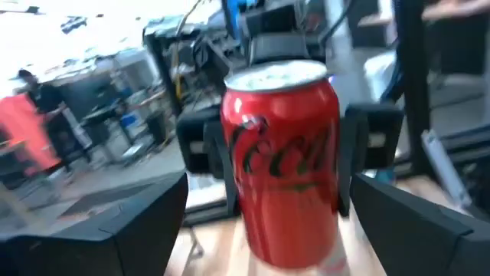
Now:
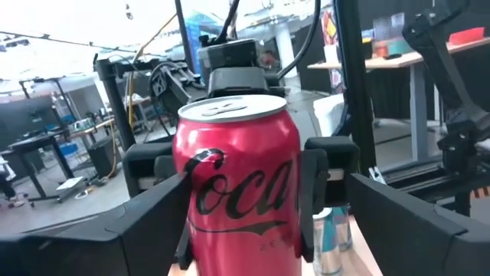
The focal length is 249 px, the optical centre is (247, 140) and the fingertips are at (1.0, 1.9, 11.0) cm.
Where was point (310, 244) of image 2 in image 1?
[346, 201]
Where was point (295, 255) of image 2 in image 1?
[332, 212]
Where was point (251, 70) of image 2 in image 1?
[290, 37]
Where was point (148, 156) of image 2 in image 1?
[197, 123]
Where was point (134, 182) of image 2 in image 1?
[186, 147]
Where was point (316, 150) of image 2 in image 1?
[357, 116]
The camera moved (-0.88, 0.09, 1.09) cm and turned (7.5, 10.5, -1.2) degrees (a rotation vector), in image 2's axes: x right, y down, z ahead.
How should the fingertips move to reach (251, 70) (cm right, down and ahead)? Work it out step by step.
Same point in image 1: (290, 37)
Lens distortion: small, but the shift is too small to rely on once the turn is undone
Depth by eye ≈ 21.0 cm
Right of the camera = (x - centre x) × depth / focal length = (251 - 247) × 21.0 / 249 = 0.3 cm
Down from the camera = (y - centre y) × depth / focal length = (70 - 140) × 21.0 / 249 = -5.9 cm
Offset = (right, down, depth) - fingertips = (0.3, -5.9, 21.0) - (1.0, 1.9, 11.0) = (-0.7, -7.8, 10.0) cm
Between the fingers? no
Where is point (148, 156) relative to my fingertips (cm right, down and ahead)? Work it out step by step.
Same point in image 1: (197, 123)
Lens distortion: small
Corrected for the turn = (197, 123) rotated by (-7.5, -10.5, 1.2) degrees = (147, 154)
Disparity in y = 154 - 156 = -2 px, too small to triangulate
Depth by eye ≈ 19.4 cm
Right of the camera = (x - centre x) × depth / focal length = (148 - 247) × 19.4 / 249 = -7.7 cm
Down from the camera = (y - centre y) × depth / focal length = (156 - 140) × 19.4 / 249 = 1.2 cm
Offset = (right, down, depth) - fingertips = (-7.7, 1.2, 19.4) - (1.0, 1.9, 11.0) = (-8.7, -0.7, 8.4) cm
Between the fingers? no
